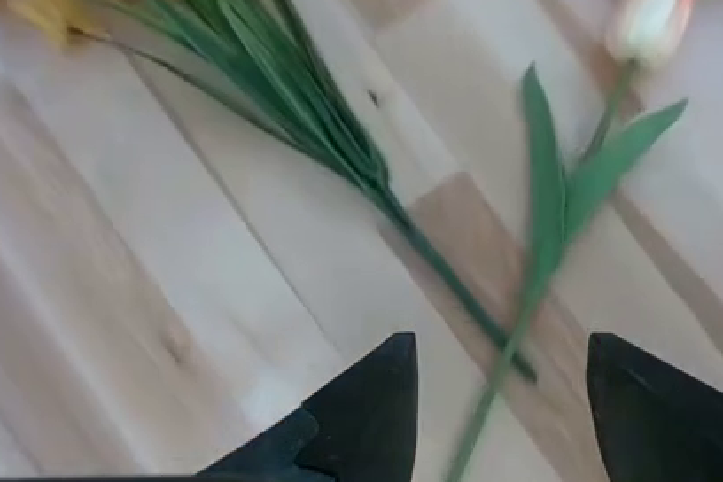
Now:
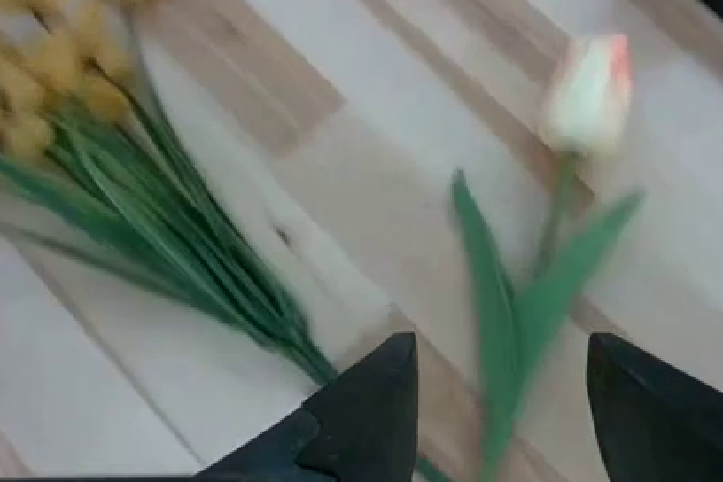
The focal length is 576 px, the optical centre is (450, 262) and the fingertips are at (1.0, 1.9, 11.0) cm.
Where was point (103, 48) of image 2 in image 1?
out of view
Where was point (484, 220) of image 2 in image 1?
[549, 110]
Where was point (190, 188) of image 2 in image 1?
[299, 40]
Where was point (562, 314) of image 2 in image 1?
[602, 200]
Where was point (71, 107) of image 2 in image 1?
out of view
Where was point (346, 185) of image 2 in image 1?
[433, 63]
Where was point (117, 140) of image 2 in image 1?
out of view
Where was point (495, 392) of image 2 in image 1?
[538, 255]
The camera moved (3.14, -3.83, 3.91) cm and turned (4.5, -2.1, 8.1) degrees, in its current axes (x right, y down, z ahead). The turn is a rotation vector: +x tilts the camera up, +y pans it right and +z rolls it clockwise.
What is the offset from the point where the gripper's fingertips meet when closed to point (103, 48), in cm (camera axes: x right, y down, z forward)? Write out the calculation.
Same point in image 1: out of view, so can't triangulate
Estimated depth: about 22.0 cm
Right of the camera: about -13.4 cm
Down from the camera: about -8.3 cm
Offset = (right, down, depth) - fingertips = (-13.4, -8.3, 22.0) - (1.0, 1.9, 11.0) = (-14.4, -10.2, 11.0) cm
Would closing now pinch that exact spot? no
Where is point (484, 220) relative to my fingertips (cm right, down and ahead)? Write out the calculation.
Same point in image 1: (549, 110)
Lens distortion: small
Without the rotation = (549, 110) rotated by (-4.5, 2.1, -8.1) degrees = (550, 143)
Disparity in y = 143 - 220 = -77 px
Pixels from centre = 143 - 262 = -119 px
Depth = (focal length * move down - pixels from centre * move ahead) / disparity = (576 * (-3.83) - (-119) * 3.91) / (-77) = (-2206.08 - (-465.29)) / (-77) = -1740.79 / (-77) = 22.6 cm
Right of the camera = (x - centre x) * depth / focal length = (484 - 450) * 22.6 / 576 = 1.3 cm
Down from the camera = (y - centre y) * depth / focal length = (220 - 262) * 22.6 / 576 = -1.6 cm
Offset = (right, down, depth) - fingertips = (1.3, -1.6, 22.6) - (1.0, 1.9, 11.0) = (0.3, -3.5, 11.6) cm
Would closing now pinch that exact spot? no
